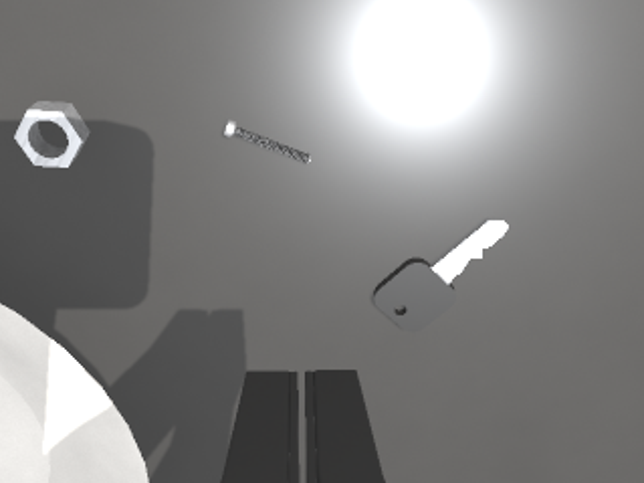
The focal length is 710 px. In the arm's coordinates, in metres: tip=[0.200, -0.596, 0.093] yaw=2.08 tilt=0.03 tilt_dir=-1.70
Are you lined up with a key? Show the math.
Key: pixel (433, 281)
Going straight down, the gripper lands at: (307, 194)
Offset right in the picture ≈ 0.038 m
Offset up in the picture ≈ -0.028 m
Picture right, in the arm's axes = (cos(yaw), sin(yaw)) = (cos(2.08), sin(2.08)) = (-0.487, 0.873)
Picture up, in the arm's axes = (-sin(yaw), cos(yaw)) = (-0.873, -0.487)
Move = offset right × picture right + offset up × picture up = 0.038 × (-0.487, 0.873) + (-0.028) × (-0.873, -0.487) = (0.006, 0.047) m
Goal = tip + move = (0.200, -0.596) + (0.006, 0.047) = (0.206, -0.549) m
Length of the move = √(0.006² + 0.047²) = 0.047 m
Lined up (within 0.02 m)? 0.047 ≥ 0.02, so no
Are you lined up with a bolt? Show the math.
Bolt: pixel (265, 142)
Going straight down, the gripper lands at: (307, 194)
Offset right in the picture ≈ -0.012 m
Offset up in the picture ≈ 0.018 m
Picture right, in the arm's axes = (cos(yaw), sin(yaw)) = (cos(2.08), sin(2.08)) = (-0.487, 0.873)
Picture up, in the arm's axes = (-sin(yaw), cos(yaw)) = (-0.873, -0.487)
Move = offset right × picture right + offset up × picture up = -0.012 × (-0.487, 0.873) + 0.018 × (-0.873, -0.487) = (-0.010, -0.019) m
Goal = tip + move = (0.200, -0.596) + (-0.010, -0.019) = (0.190, -0.615) m
Length of the move = √((-0.010)² + (-0.019)²) = 0.021 m
Lined up (within 0.02 m)? 0.021 ≥ 0.02, so no
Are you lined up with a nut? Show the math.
Nut: pixel (41, 146)
Going straight down, the gripper lands at: (307, 194)
Offset right in the picture ≈ -0.075 m
Offset up in the picture ≈ 0.017 m
Picture right, in the arm's axes = (cos(yaw), sin(yaw)) = (cos(2.08), sin(2.08)) = (-0.487, 0.873)
Picture up, in the arm's axes = (-sin(yaw), cos(yaw)) = (-0.873, -0.487)
Move = offset right × picture right + offset up × picture up = -0.075 × (-0.487, 0.873) + 0.017 × (-0.873, -0.487) = (0.022, -0.074) m
Goal = tip + move = (0.200, -0.596) + (0.022, -0.074) = (0.222, -0.670) m
Length of the move = √(0.022² + (-0.074)²) = 0.077 m
Lined up (within 0.02 m)? 0.077 ≥ 0.02, so no
